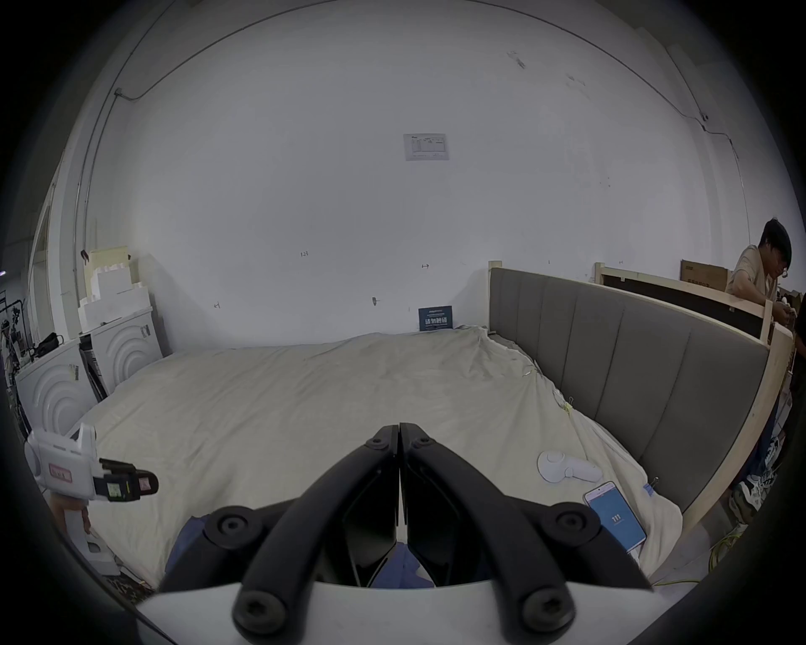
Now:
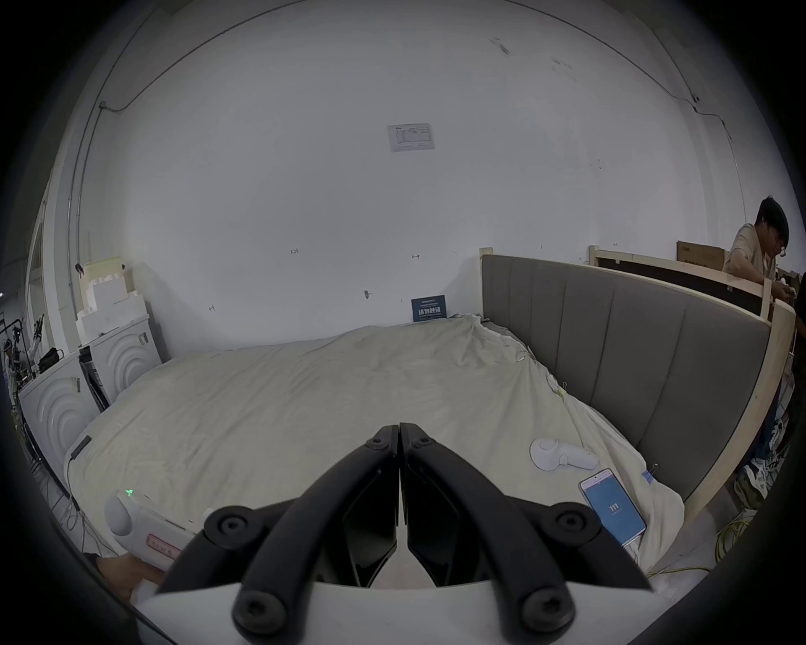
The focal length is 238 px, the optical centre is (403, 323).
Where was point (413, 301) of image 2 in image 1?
[420, 310]
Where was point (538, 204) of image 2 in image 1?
[548, 220]
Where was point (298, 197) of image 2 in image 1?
[311, 200]
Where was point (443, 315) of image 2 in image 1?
[450, 326]
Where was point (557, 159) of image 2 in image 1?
[568, 176]
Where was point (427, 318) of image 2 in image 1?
[434, 327]
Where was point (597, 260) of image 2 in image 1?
[603, 277]
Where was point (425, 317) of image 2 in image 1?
[431, 327]
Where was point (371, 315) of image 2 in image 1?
[377, 322]
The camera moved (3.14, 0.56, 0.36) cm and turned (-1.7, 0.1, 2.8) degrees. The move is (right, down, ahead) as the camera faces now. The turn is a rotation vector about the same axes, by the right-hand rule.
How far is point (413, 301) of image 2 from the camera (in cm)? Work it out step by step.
Match in image 1: (420, 310)
Lens distortion: small
Without the rotation = (420, 310) rotated by (1.7, -0.1, -2.8) degrees = (419, 302)
Parallax in x = 419 − 413 = 6 px, too small to triangulate
Depth by eye ≈ 124.7 cm
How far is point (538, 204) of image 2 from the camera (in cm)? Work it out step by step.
Match in image 1: (548, 220)
Lens distortion: too large to triangulate
Depth by eye ≈ 112.3 cm
